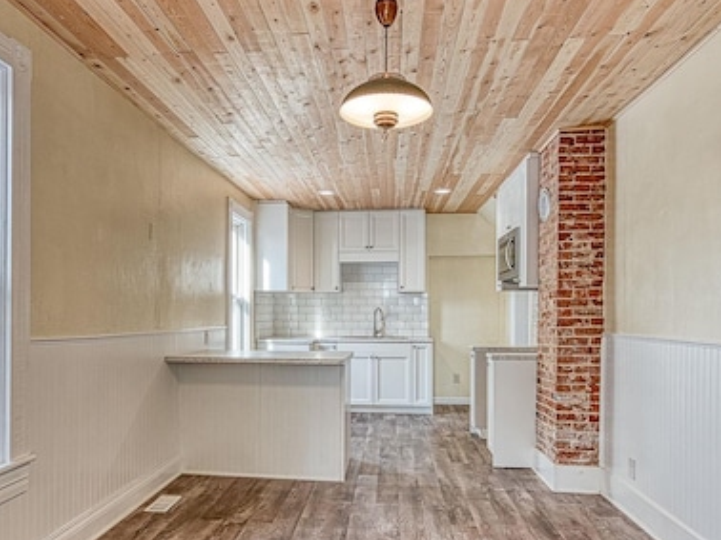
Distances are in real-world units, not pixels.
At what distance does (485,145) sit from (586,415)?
2.08 m

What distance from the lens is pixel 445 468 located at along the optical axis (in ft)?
14.9

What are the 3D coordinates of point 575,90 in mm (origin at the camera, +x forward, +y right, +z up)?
(3516, 1204, 1000)

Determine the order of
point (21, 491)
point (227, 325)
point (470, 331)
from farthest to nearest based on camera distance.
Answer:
1. point (470, 331)
2. point (227, 325)
3. point (21, 491)

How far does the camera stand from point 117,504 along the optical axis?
3202 mm

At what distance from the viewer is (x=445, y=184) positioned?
5.90m

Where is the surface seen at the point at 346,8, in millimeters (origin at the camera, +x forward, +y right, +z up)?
(2525, -69, 1070)

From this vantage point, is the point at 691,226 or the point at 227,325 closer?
the point at 691,226

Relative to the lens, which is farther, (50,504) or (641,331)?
(641,331)

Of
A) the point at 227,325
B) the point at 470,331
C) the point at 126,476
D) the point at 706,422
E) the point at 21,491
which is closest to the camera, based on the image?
the point at 21,491

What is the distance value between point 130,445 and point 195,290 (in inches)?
61.1

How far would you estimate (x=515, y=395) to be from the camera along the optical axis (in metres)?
4.58

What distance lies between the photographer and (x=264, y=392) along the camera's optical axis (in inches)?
166

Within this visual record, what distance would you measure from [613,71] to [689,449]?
1.96 metres

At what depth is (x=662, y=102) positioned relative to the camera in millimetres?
3373

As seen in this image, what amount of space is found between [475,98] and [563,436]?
229 cm

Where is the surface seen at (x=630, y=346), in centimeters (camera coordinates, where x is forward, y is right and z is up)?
(364, 163, -48)

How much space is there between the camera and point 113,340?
10.6ft

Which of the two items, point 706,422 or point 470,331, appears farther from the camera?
point 470,331

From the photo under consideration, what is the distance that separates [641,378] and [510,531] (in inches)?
46.0

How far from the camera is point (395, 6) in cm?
241

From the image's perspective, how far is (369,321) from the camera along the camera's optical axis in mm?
7639

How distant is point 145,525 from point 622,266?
3.30m
